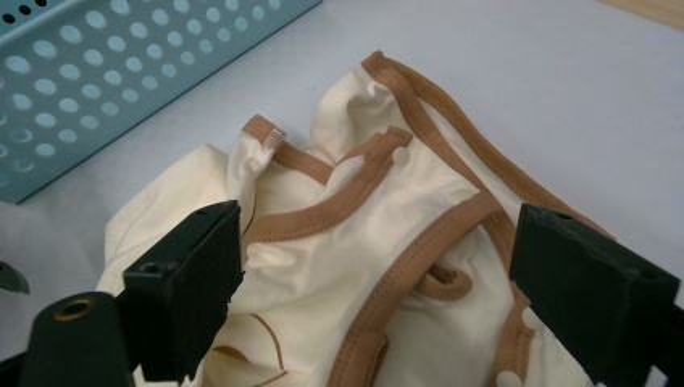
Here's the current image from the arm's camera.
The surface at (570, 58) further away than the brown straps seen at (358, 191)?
yes
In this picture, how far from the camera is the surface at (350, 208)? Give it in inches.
~6.3 in
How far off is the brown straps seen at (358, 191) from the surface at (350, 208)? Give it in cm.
~0.9 cm
